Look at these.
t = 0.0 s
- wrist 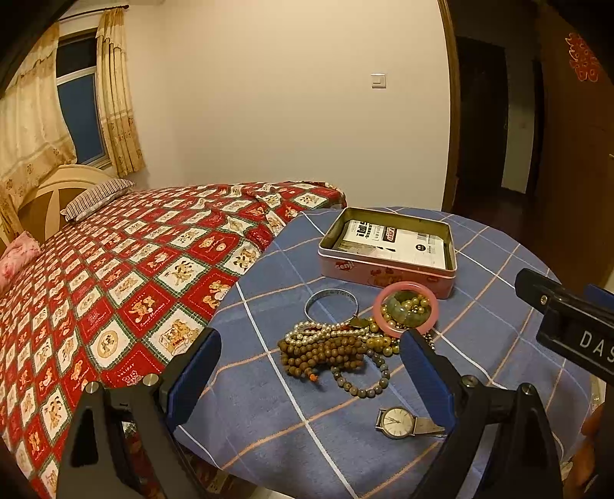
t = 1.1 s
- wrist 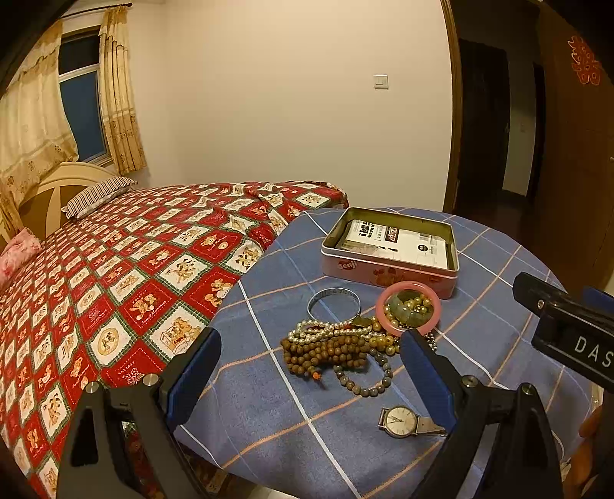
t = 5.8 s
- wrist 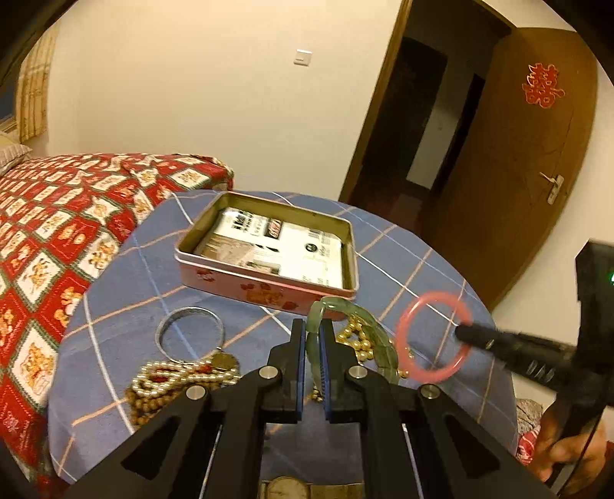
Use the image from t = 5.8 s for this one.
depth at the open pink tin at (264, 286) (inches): 9.0
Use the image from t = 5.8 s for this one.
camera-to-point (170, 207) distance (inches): 12.7
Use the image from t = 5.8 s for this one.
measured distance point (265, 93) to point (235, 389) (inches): 57.8
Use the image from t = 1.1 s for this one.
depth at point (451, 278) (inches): 10.5
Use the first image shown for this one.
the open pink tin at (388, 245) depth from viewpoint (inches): 15.7
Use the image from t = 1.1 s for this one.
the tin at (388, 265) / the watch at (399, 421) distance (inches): 7.6
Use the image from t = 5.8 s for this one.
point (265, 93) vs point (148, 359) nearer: point (148, 359)
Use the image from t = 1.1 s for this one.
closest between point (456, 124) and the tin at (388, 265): tin at (388, 265)
